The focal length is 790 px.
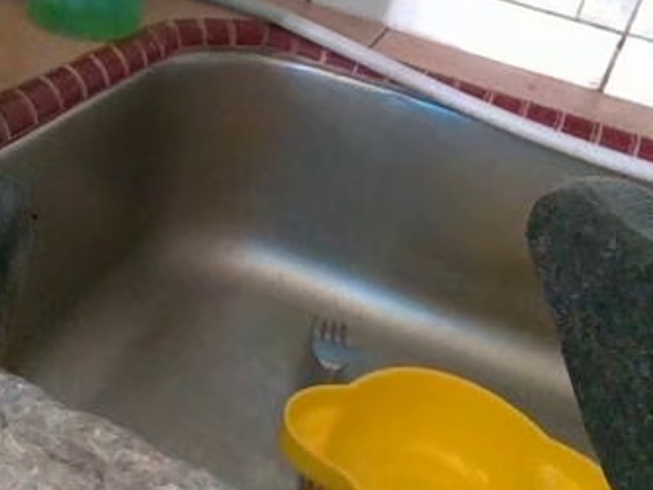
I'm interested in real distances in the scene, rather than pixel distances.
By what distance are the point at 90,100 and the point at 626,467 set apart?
30.8 centimetres

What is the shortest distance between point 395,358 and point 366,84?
0.156 m

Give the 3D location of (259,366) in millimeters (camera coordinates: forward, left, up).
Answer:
(426, 37, -64)

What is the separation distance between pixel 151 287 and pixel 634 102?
1.014 feet

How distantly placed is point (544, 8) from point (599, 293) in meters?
0.434

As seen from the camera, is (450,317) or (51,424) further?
(450,317)

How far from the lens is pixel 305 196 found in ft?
1.553

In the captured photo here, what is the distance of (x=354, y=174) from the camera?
46.3cm

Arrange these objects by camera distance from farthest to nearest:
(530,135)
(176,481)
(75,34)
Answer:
(530,135), (75,34), (176,481)

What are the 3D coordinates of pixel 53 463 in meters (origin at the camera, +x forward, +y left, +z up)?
(0.138, 0.048, -0.039)

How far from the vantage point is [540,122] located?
433 millimetres

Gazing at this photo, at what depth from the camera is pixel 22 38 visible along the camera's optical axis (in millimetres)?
350

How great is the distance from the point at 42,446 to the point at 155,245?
1.044ft

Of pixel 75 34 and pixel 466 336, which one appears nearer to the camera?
pixel 75 34

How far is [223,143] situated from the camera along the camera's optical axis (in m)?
0.454

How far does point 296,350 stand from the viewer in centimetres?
44.4

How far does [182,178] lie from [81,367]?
0.421 feet

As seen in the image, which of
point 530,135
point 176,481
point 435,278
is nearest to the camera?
point 176,481

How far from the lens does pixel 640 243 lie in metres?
0.086

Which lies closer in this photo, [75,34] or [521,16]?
[75,34]

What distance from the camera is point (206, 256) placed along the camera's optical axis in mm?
473

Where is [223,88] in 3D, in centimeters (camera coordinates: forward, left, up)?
(44.0, 5.8, 9.0)

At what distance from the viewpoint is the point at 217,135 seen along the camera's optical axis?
45.0cm
